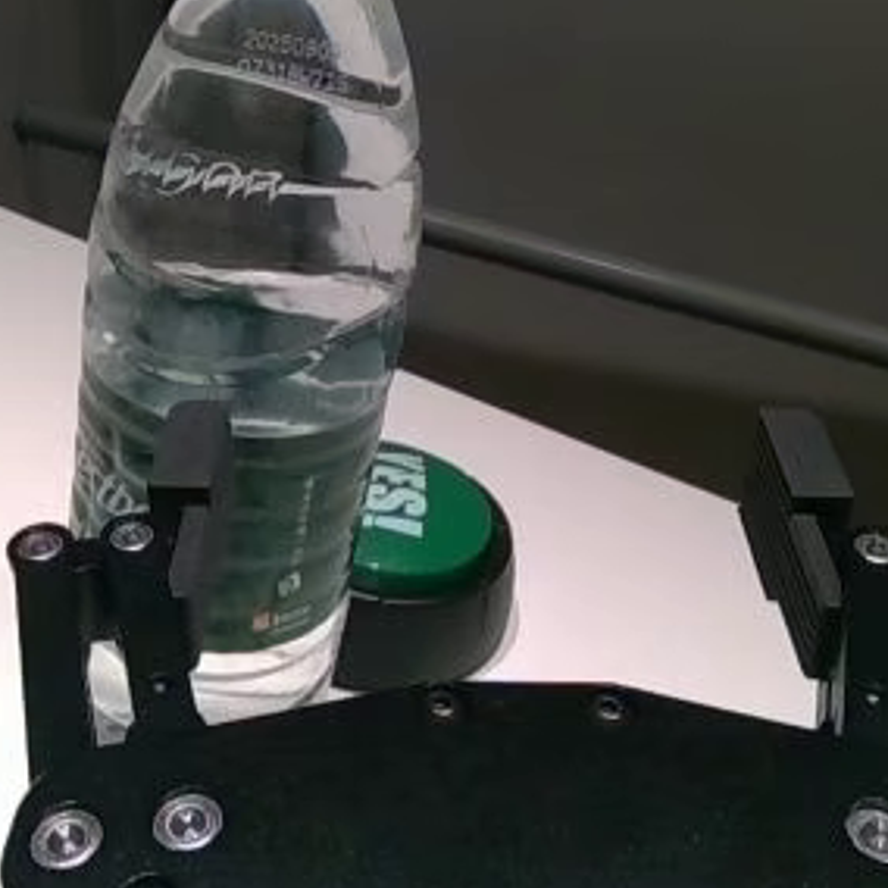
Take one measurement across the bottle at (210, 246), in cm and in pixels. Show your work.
True size ≈ 5.6 cm
Endpoints: (91, 226), (409, 282)
Size in pixels = √((409 − 91)² + (282 − 226)²) = 323 px
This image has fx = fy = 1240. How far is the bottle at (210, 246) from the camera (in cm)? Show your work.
Depth = focal length × true size / size in pixels = 1240 × 5.6 / 323 = 21.5 cm
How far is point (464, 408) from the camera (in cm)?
47.1
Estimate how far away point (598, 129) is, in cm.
87.7
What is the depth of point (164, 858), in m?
0.10
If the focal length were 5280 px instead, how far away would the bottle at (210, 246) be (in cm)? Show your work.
Depth = focal length × true size / size in pixels = 5280 × 5.6 / 323 = 91.5 cm
